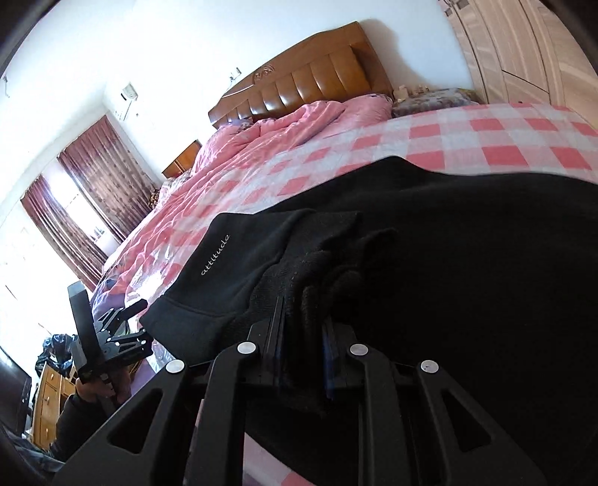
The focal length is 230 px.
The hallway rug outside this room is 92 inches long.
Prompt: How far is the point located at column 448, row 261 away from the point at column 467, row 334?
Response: 0.056 m

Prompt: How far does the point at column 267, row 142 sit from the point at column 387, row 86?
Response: 0.944 m

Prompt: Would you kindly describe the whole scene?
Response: This is a bedroom with white walls, patterned curtains by a bright window, and a bed covered in pink and white checked fabric. In the foreground, a black gripper is holding a black garment laid over the bed. Another black handheld device is being held by a person at the left.

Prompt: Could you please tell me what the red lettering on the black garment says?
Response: The lettering is white, and reads "attitude".

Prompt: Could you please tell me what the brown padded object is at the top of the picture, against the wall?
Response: It is the headboard of a bed.

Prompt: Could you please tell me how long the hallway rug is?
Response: 92 inches

